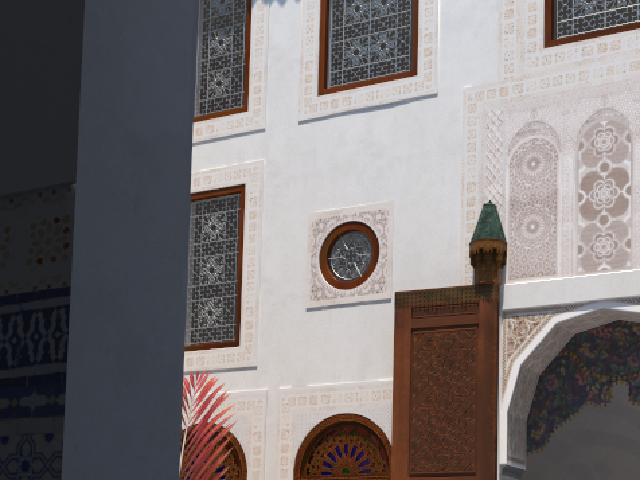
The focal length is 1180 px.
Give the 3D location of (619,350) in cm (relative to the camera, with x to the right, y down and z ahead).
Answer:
(153, 55, 596)

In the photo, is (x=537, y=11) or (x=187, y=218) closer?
(x=187, y=218)

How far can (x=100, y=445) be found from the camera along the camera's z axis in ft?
3.28

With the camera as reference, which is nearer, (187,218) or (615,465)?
(187,218)

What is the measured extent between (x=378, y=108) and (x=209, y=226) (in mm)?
1270

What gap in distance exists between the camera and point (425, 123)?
6.65m

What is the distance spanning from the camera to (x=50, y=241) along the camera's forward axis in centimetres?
124

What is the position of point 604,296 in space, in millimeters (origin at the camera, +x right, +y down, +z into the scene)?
(1398, 266, 5784)

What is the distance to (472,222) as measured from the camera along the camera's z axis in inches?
249

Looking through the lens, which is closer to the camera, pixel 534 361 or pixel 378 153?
pixel 534 361

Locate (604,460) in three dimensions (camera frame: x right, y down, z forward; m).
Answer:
(1.96, 1.49, 7.90)

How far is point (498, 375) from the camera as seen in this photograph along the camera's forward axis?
5.95 m

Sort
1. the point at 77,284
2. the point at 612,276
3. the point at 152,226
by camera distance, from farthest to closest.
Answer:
the point at 612,276, the point at 152,226, the point at 77,284

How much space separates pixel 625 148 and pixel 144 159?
203 inches

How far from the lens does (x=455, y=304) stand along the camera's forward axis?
6151 millimetres

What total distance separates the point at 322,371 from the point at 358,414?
35 cm

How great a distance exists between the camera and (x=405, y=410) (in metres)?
6.10

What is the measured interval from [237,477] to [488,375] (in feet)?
5.54

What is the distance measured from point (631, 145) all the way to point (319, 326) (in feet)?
6.39

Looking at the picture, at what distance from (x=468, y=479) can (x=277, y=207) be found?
6.80ft

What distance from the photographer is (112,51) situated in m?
1.10

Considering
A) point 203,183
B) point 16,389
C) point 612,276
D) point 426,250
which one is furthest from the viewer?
point 203,183

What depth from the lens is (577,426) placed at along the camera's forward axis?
8.07 metres
